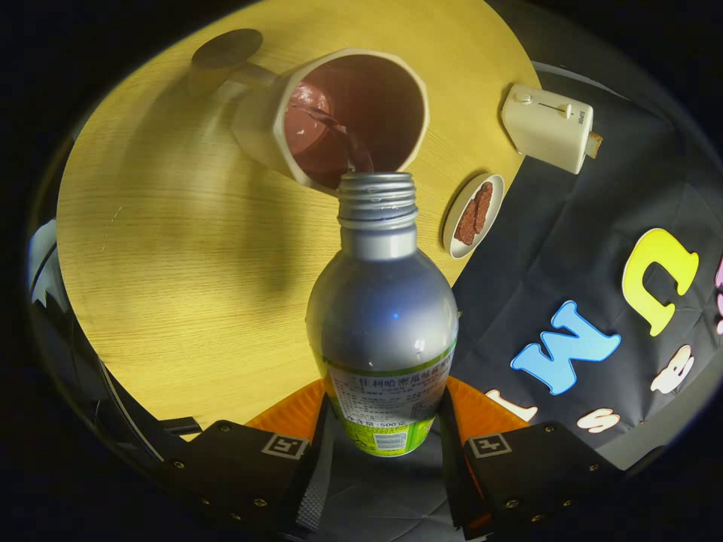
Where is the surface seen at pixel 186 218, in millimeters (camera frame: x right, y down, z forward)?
(-147, -51, 162)

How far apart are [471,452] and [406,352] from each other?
0.163 feet

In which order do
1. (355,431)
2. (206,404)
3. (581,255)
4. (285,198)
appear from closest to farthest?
(355,431) → (285,198) → (206,404) → (581,255)

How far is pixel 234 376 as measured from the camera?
0.959 feet

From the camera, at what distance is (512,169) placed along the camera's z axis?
460 millimetres

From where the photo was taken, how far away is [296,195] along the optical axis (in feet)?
0.706

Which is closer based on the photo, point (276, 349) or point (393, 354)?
point (393, 354)

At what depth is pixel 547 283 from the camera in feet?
1.789

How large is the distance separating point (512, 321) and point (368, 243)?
28.31 inches

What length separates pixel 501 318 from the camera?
0.640 metres

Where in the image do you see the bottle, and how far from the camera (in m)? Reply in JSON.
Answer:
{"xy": [382, 316], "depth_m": 0.073}

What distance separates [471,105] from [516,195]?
0.442m

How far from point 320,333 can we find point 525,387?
82.2cm

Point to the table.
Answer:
(167, 263)

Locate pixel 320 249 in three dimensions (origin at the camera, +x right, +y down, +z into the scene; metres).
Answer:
(-0.046, -0.027, 0.271)

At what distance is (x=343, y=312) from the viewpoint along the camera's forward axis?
0.077 metres

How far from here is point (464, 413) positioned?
0.280ft

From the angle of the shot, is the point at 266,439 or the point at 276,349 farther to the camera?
the point at 276,349

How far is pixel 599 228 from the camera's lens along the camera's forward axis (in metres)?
0.425
